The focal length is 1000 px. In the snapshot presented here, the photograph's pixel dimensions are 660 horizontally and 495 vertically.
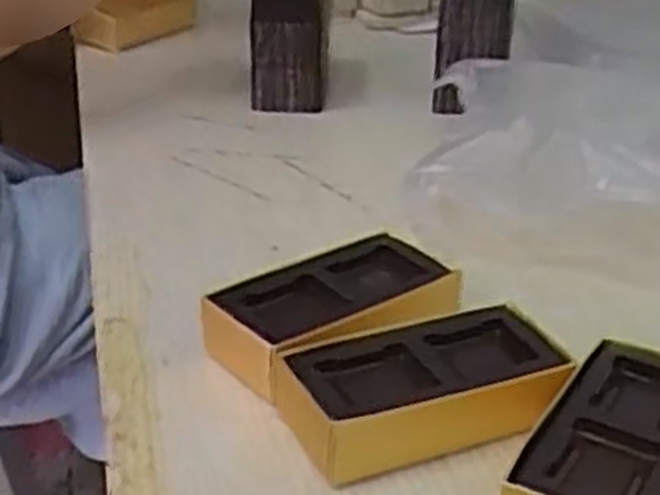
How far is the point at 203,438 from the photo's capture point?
1.366ft

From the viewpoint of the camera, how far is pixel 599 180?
49.7 cm

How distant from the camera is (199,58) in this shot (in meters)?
0.87

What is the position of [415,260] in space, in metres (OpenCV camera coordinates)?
(0.043, 0.006, 0.494)

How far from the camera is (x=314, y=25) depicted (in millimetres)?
717

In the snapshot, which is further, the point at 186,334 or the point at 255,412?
the point at 186,334

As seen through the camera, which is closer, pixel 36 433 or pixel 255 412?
pixel 255 412

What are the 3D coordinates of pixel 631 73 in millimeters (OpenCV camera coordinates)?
(198, -114, 650)

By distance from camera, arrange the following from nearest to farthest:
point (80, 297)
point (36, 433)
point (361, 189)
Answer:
point (361, 189) < point (80, 297) < point (36, 433)

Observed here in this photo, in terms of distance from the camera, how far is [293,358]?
408mm

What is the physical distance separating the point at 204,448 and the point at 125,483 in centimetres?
3.7

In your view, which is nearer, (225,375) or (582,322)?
(225,375)

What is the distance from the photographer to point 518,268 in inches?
22.29

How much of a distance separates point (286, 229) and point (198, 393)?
17.1cm

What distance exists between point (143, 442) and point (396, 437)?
0.348ft

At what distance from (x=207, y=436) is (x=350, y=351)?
0.07 metres

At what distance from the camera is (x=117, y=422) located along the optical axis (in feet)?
1.40

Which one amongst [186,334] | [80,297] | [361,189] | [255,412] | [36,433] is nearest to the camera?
[255,412]

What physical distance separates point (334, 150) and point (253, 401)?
0.923ft

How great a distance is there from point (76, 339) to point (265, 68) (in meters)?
0.31

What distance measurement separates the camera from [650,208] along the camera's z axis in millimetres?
504

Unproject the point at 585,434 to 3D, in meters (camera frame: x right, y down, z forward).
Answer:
(0.098, 0.072, 0.378)

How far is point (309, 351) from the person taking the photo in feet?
1.38
